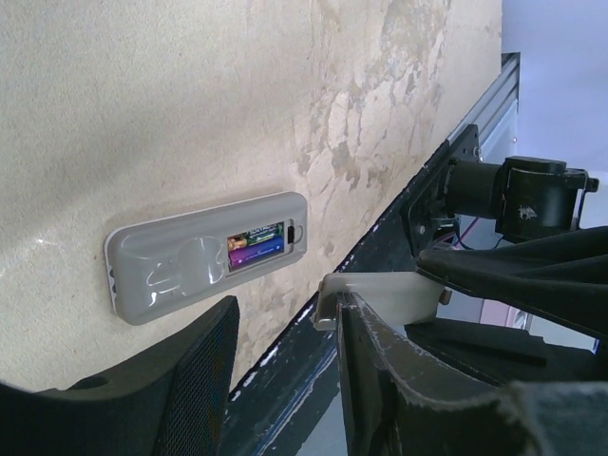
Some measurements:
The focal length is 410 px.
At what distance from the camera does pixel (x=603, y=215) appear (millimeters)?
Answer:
Around 360 mm.
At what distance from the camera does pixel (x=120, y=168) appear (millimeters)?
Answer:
Around 195 mm.
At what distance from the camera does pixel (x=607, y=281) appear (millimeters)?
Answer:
Around 131 mm.
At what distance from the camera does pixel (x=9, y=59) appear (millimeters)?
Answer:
Around 155 mm.
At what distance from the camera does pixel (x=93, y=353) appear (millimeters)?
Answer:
Around 202 mm.
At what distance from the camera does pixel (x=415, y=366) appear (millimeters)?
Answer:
Around 83 mm.
